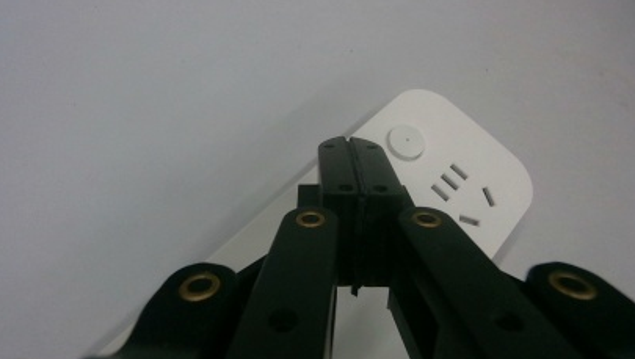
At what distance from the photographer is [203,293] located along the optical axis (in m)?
0.06

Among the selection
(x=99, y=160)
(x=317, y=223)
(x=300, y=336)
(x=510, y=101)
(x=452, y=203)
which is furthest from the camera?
(x=510, y=101)

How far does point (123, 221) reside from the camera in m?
0.14

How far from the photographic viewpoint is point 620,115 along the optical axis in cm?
19.8

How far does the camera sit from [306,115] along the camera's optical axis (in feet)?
0.56

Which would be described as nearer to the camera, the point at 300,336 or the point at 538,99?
the point at 300,336

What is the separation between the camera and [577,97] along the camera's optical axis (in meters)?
0.20

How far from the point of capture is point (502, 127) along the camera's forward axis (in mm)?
184

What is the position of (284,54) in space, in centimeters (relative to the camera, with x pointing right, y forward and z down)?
(-1.8, 18.7, -6.9)

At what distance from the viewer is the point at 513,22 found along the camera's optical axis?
22.1cm

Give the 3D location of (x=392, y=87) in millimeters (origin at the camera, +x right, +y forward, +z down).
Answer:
(41, 186, -51)

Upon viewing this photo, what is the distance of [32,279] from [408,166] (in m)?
0.15

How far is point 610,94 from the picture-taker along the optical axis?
205mm

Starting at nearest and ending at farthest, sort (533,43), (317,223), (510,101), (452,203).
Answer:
(317,223), (452,203), (510,101), (533,43)

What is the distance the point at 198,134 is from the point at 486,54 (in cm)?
17.5

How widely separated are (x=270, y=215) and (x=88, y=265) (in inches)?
3.04

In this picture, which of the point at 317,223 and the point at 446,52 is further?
the point at 446,52

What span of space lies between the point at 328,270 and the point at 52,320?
0.396 feet

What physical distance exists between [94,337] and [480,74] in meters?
0.23

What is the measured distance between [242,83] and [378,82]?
0.07m

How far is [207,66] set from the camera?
0.18 metres

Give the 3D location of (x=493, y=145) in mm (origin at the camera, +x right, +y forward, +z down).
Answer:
(73, 140, -14)
